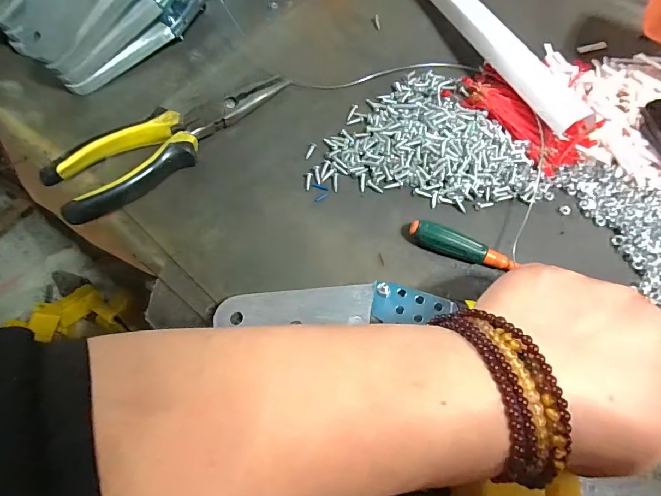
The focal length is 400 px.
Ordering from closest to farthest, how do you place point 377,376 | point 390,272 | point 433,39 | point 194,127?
point 377,376
point 390,272
point 194,127
point 433,39

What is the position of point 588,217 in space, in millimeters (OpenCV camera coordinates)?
(182, -22, 290)

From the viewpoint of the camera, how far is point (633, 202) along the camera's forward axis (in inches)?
11.51

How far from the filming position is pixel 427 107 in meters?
0.318

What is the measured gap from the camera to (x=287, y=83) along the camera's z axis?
33.2 cm

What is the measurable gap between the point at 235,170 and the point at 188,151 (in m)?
0.036

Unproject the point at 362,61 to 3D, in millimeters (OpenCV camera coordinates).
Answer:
(27, -162, 348)

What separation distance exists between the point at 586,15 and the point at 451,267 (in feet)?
0.964

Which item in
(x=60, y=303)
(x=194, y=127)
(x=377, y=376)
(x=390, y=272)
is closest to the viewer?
(x=377, y=376)

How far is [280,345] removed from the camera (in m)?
0.157

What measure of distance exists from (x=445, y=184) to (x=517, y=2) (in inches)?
9.07

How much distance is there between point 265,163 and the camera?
0.299 m

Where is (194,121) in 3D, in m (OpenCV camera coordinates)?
(-0.103, -0.095, 0.296)

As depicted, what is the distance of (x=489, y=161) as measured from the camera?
293mm

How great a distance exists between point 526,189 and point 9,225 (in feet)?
3.923

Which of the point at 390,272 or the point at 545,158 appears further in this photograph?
the point at 545,158

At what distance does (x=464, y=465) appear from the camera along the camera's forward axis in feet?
0.455

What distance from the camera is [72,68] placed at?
11.98 inches

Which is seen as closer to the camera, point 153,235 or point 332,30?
point 153,235

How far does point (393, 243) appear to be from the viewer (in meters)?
0.277

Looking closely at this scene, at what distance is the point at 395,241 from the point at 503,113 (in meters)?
0.135

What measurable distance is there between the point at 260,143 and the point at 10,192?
1099mm

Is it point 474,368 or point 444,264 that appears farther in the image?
point 444,264
